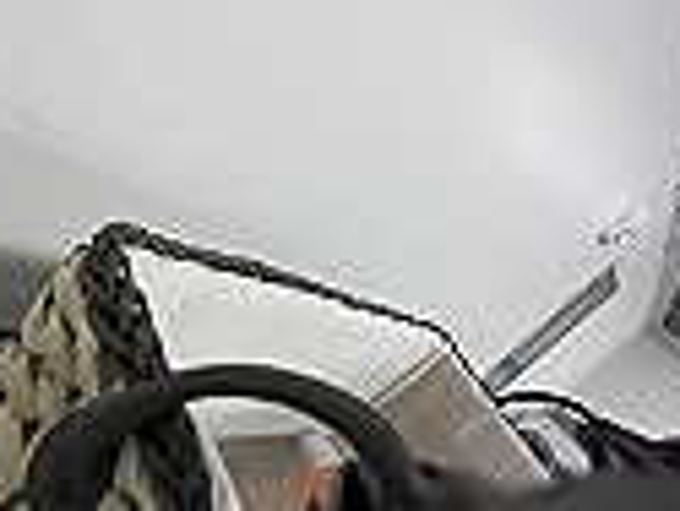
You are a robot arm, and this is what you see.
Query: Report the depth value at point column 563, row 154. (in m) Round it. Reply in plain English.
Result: The z-distance from the camera to point column 563, row 154 is 0.84 metres.
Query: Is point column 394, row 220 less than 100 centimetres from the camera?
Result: yes
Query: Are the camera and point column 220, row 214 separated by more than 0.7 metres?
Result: no
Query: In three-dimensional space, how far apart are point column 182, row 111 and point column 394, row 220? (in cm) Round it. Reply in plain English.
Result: Point column 394, row 220 lies at a distance from point column 182, row 111 of about 36 centimetres.
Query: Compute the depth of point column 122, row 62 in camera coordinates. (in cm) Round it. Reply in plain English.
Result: The camera sees point column 122, row 62 at a depth of 32 centimetres.
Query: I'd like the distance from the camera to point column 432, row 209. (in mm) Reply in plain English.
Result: The camera sees point column 432, row 209 at a depth of 713 millimetres.
